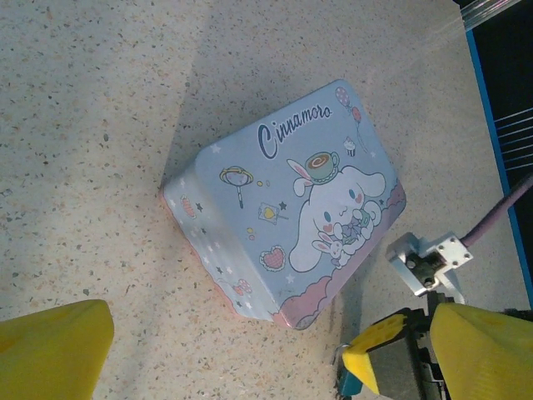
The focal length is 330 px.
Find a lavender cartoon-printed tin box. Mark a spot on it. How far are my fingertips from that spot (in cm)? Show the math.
Where the fingertips would meet: pixel (270, 318), depth ≈ 9.3 cm
Lavender cartoon-printed tin box: pixel (281, 206), depth ≈ 21.0 cm
Ahead = object depth - fingertip depth = 21.0 - 9.3 = 11.7 cm
Right of the fingertips ≈ 0.9 cm
Down from the fingertips ≈ -3.0 cm
Total distance = √(ahead² + right² + down²) = √(11.7² + 0.9² + (-3.0)²) = 12.1 cm
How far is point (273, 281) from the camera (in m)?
0.20
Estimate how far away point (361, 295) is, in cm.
34.4
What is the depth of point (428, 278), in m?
0.24
